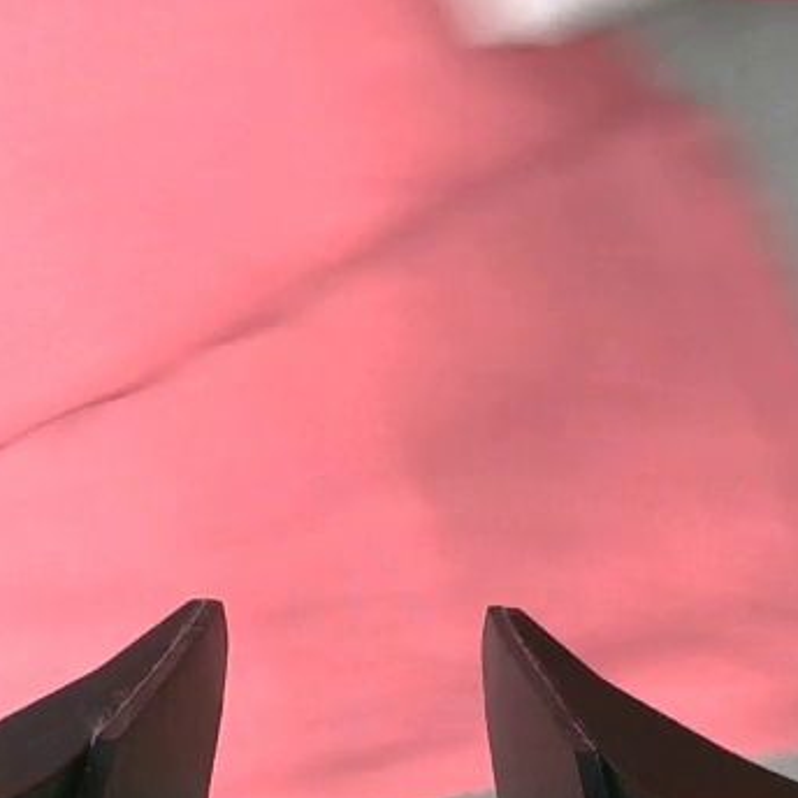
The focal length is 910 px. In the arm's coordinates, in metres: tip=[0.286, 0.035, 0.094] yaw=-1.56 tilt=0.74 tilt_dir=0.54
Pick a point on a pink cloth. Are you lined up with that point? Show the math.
Pink cloth: at (323, 316)
Spot straight below the gripper: (495, 509)
Offset right in the picture ≈ -0.046 m
Offset up in the picture ≈ 0.044 m
Picture right, in the arm's axes = (cos(yaw), sin(yaw)) = (cos(-1.56), sin(-1.56)) = (0.011, -1.000)
Picture up, in the arm's axes = (-sin(yaw), cos(yaw)) = (1.000, 0.011)
Move = offset right × picture right + offset up × picture up = -0.046 × (0.011, -1.000) + 0.044 × (1.000, 0.011) = (0.043, 0.046) m
New position = tip + move = (0.286, 0.035) + (0.043, 0.046) = (0.329, 0.081) m
Distance to move = √(0.043² + 0.046²) = 0.063 m
Lined up (within 0.02 m)? 0.063 ≥ 0.02, so no
